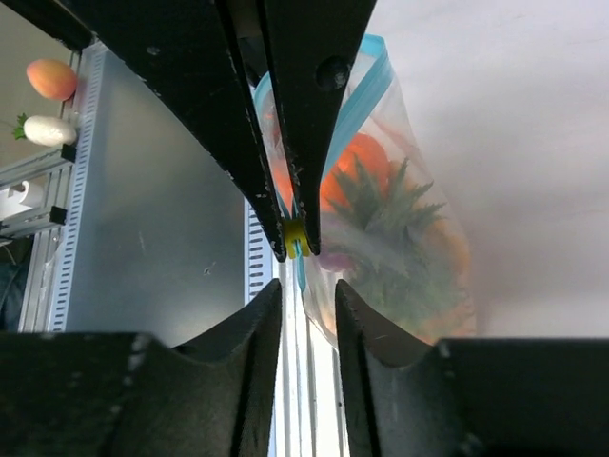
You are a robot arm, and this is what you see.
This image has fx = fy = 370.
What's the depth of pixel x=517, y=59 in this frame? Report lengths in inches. 14.9 inches
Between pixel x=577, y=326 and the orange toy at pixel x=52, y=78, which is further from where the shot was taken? The orange toy at pixel x=52, y=78
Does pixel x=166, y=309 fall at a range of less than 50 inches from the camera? Yes
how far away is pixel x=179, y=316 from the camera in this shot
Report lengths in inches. 19.2 inches
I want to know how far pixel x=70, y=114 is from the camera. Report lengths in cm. 69.5 centimeters
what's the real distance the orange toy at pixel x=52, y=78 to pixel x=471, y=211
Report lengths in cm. 73.8 centimeters
